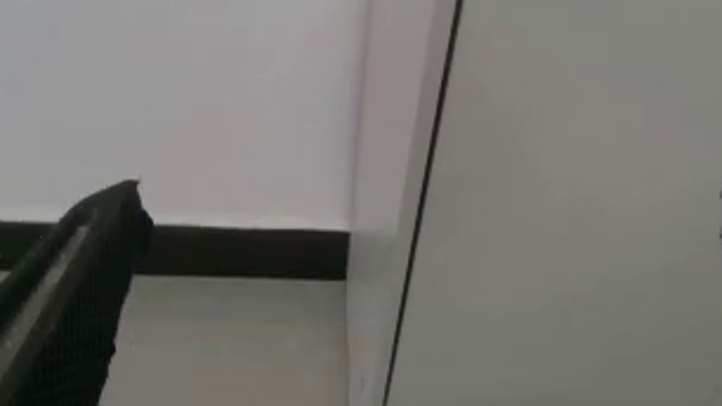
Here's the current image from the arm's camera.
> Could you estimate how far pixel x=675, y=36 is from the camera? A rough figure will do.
37cm
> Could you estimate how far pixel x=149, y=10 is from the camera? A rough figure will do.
65cm
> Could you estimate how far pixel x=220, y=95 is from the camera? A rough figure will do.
71cm
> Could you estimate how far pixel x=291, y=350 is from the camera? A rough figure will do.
81cm
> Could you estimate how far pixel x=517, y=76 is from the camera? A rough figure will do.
38cm
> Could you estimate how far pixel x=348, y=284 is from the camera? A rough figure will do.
83cm
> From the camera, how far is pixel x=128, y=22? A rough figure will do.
66cm
